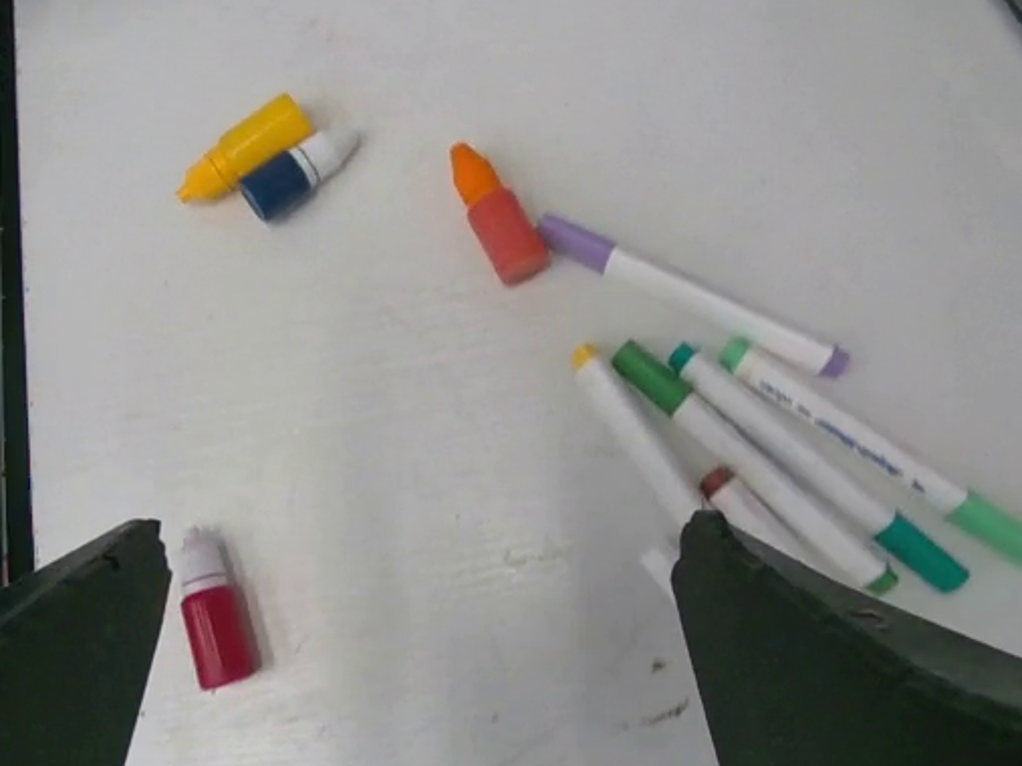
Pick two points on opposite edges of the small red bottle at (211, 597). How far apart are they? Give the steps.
Real size ≈ 6.2 cm
Opposite edges: (194, 526), (233, 685)
Size in the image = sqrt((233 - 194)^2 + (685 - 526)^2) = 164 px
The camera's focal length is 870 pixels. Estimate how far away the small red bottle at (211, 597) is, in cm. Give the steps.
Depth = focal length * real size / size in the image = 870 * 6.2 / 164 = 32.9 cm
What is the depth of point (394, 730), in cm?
31.2
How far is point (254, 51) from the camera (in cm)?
37.3
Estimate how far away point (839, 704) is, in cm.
9.4
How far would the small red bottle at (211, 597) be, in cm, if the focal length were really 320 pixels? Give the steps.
Depth = focal length * real size / size in the image = 320 * 6.2 / 164 = 12.1 cm
